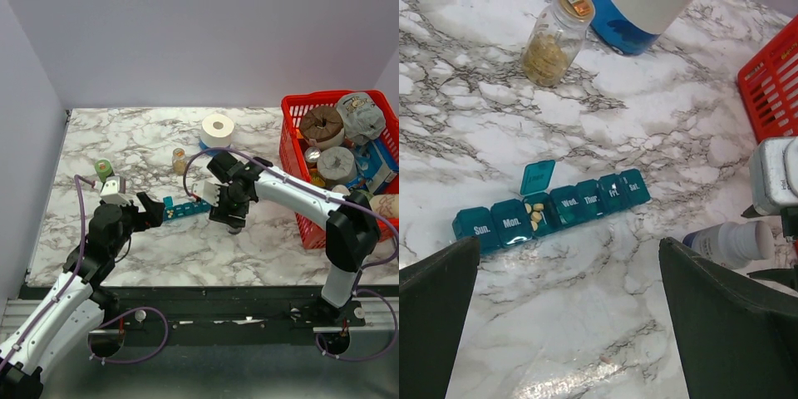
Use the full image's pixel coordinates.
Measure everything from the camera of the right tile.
(1) In this image, which is closer: the point at x=445, y=260 or the strip at x=563, y=207?
Solution: The point at x=445, y=260
(2) In this image, which is closer: the point at x=716, y=73 or the point at x=616, y=233?
Solution: The point at x=616, y=233
(3) In this image, which is closer: the point at x=440, y=231 or the point at x=730, y=70?
Solution: The point at x=440, y=231
(4) how far the point at x=616, y=233 from the strip at x=563, y=207
In inches, please.
Solution: 3.1 in
(5) If I'm looking through this camera, how far away is the point at x=451, y=20 (inches)?
Solution: 13.2 in
(6) Estimate the distance from the camera to the point at x=491, y=192. In inches, please.
Solution: 11.9 in
